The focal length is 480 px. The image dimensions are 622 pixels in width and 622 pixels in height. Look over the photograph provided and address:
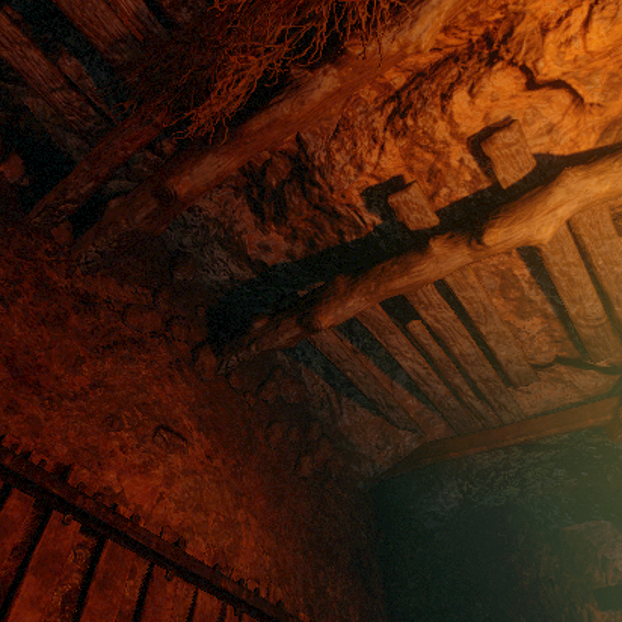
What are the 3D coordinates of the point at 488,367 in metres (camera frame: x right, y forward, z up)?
(1.67, 4.99, -0.54)

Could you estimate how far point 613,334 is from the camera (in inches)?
184

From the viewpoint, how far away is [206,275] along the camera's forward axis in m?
4.83

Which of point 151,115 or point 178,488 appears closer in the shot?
point 151,115

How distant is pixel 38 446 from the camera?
2.84m

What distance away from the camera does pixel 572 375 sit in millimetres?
5312

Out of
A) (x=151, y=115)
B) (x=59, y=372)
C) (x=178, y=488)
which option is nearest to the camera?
(x=151, y=115)

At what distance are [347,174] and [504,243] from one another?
120 cm

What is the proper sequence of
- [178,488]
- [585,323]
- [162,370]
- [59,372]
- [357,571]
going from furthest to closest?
[357,571], [585,323], [162,370], [178,488], [59,372]

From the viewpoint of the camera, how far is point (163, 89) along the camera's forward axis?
2.74 metres

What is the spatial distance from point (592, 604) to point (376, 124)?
8.63 meters

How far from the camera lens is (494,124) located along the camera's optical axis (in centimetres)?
342

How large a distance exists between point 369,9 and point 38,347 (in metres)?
2.85

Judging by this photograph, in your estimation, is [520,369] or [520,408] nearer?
[520,369]

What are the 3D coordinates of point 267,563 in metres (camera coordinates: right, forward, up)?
(-0.38, 4.05, -2.09)

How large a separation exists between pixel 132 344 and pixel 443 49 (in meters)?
3.02

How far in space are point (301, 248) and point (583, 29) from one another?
2486mm

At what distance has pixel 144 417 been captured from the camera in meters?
3.55

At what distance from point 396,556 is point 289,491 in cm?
236

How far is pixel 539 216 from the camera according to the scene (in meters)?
3.39

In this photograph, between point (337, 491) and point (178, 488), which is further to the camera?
point (337, 491)

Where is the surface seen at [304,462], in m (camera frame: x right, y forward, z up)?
(-0.11, 5.10, -1.57)

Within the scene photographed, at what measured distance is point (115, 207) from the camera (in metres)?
3.40
